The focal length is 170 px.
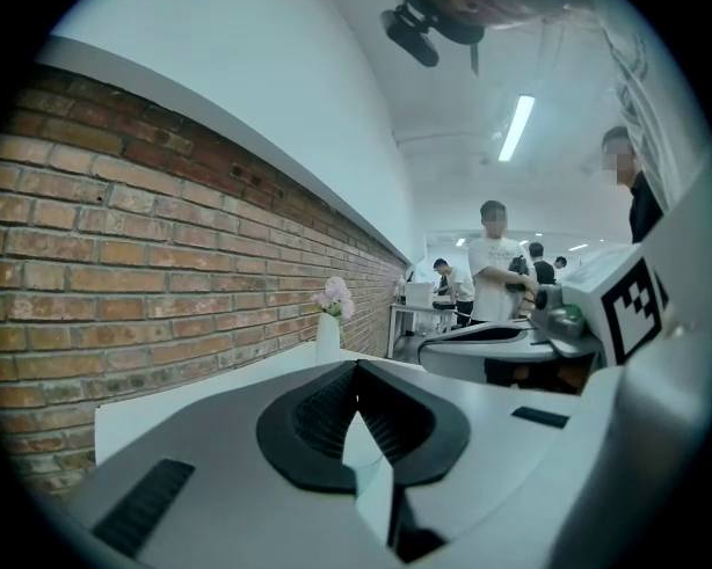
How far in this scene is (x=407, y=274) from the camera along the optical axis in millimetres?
3234

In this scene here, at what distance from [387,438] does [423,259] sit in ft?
12.59

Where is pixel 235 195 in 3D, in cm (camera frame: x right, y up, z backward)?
(-36.4, 26.9, -42.9)

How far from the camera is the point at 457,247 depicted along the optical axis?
12.120ft

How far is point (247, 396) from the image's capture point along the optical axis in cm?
6.4

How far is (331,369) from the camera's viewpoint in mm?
97

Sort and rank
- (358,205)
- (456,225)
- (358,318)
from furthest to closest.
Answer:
(456,225), (358,318), (358,205)

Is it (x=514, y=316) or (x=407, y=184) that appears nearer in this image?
(x=514, y=316)

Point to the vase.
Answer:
(329, 329)

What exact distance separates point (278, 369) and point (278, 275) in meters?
0.33

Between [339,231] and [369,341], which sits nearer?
[339,231]

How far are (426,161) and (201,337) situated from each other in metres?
3.50

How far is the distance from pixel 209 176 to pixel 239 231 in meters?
0.18

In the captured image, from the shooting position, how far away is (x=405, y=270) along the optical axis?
119.75 inches

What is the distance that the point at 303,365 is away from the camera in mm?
556

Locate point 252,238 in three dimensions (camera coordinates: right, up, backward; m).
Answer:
(-0.336, 0.149, -0.505)

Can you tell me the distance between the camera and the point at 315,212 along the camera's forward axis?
2.581ft

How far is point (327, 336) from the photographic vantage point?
489mm
